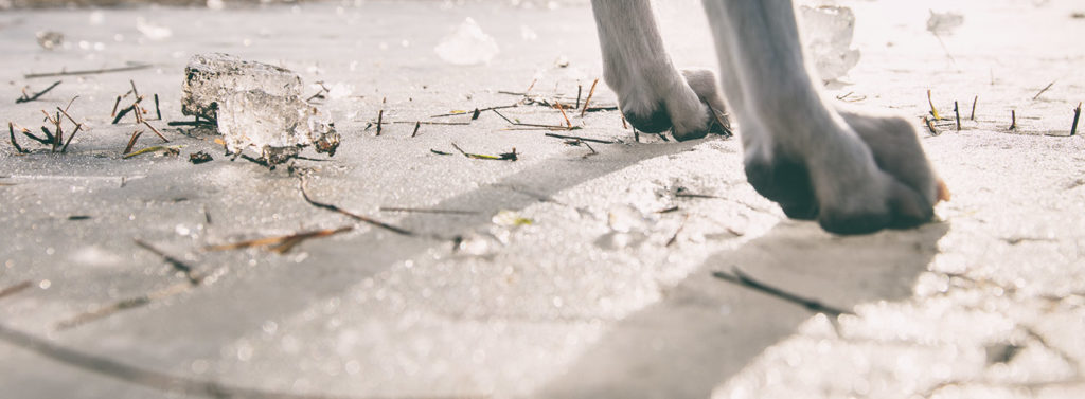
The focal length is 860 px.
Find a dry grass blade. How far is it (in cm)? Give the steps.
Location: (280, 240)
Edge pixels: (205, 250), (353, 229)
Apparent size = √((353 − 205)² + (250 − 229)²) = 149 px
Real size ≈ 4.7 cm
Depth = focal length × real size / apparent size = 860 × 4.7 / 149 = 27.1 cm
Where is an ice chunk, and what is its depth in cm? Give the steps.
Location: (255, 107)
Edge pixels: (184, 71), (337, 146)
Apparent size = √((337 − 184)² + (146 − 71)²) = 170 px
Real size ≈ 7.5 cm
Depth = focal length × real size / apparent size = 860 × 7.5 / 170 = 37.9 cm
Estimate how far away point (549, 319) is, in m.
0.23
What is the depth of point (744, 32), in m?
0.28
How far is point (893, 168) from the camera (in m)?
0.28
